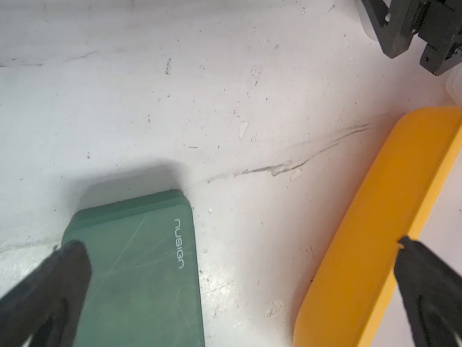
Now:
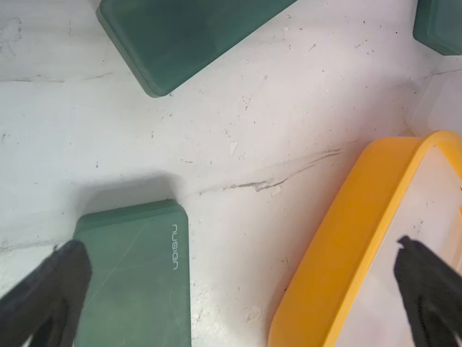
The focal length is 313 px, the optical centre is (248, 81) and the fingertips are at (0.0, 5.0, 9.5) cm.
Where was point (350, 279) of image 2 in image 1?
[387, 268]
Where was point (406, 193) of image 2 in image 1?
[450, 172]
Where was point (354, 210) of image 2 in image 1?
[387, 193]
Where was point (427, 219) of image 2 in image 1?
out of view
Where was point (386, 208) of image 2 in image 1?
[427, 189]
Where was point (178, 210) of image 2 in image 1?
[181, 203]
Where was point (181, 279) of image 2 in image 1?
[189, 278]
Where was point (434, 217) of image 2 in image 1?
out of view
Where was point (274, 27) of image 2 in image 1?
out of view
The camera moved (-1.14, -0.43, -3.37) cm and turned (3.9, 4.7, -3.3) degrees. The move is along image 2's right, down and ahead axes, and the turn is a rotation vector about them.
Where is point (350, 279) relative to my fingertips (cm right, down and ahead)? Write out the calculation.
Match in image 1: (387, 268)
Lens distortion: small, but non-square pixels can throw off triangulation
Estimated depth ≈ 21.2 cm
Right of the camera ≈ 6.9 cm
Down from the camera ≈ 12.6 cm
From the fingertips = (right, down, depth) - fingertips = (6.9, 12.6, 21.2) - (0.0, 5.0, 9.5) = (6.9, 7.6, 11.7) cm
Is that point where the fingertips would close? no
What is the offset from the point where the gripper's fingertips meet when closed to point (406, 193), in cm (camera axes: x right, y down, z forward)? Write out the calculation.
Match in image 1: (450, 172)
Lens distortion: small
Corrected for the turn = (450, 172) rotated by (-3.9, -4.7, 3.3) degrees = (414, 201)
Shift in x = 414 - 406 = 8 px, too small to triangulate
Estimated depth ≈ 25.6 cm
Right of the camera ≈ 13.0 cm
Down from the camera ≈ 8.6 cm
From the fingertips = (right, down, depth) - fingertips = (13.0, 8.6, 25.6) - (0.0, 5.0, 9.5) = (13.0, 3.6, 16.1) cm
Is that point where the fingertips would close? no
